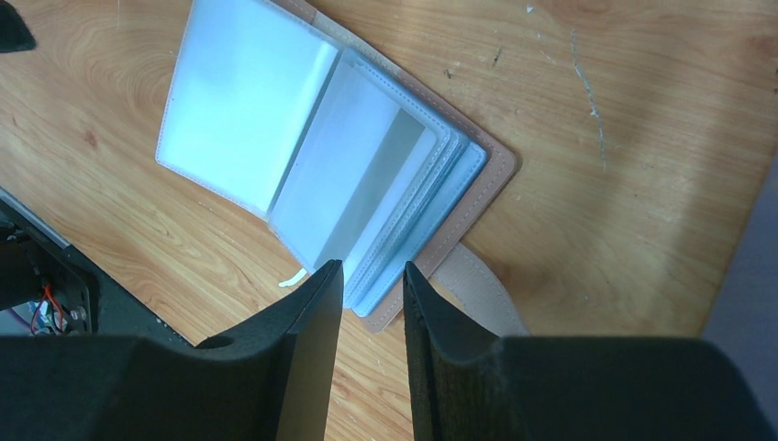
The small tan strap at (462, 273), left or right of the fingertips, and how much, in m?

0.04 meters to the right

